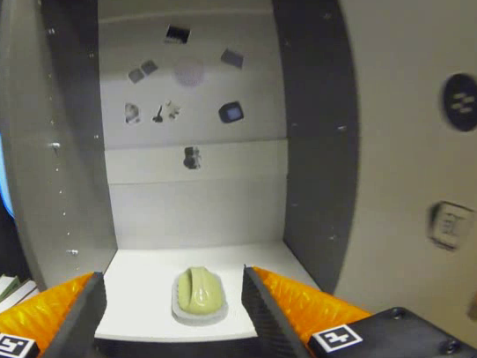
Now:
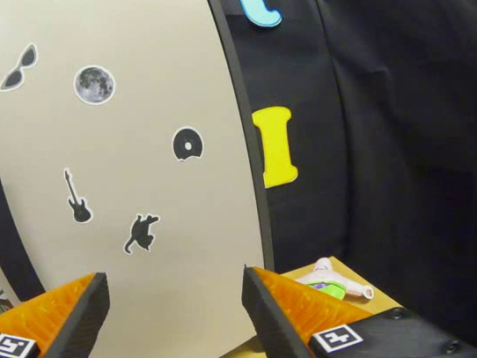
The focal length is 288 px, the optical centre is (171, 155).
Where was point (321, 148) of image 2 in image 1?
hidden
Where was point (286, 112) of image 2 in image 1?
hidden
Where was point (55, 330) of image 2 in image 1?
on the gripper
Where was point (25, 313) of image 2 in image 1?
on the gripper
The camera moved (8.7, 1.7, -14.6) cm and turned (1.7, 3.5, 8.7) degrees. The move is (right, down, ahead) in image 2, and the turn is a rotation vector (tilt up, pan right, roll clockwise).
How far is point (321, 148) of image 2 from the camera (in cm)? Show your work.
In image 1: hidden, so can't triangulate
Depth by eye ≈ 103.8 cm
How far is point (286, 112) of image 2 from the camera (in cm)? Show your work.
In image 1: hidden, so can't triangulate
Depth by eye ≈ 100.0 cm
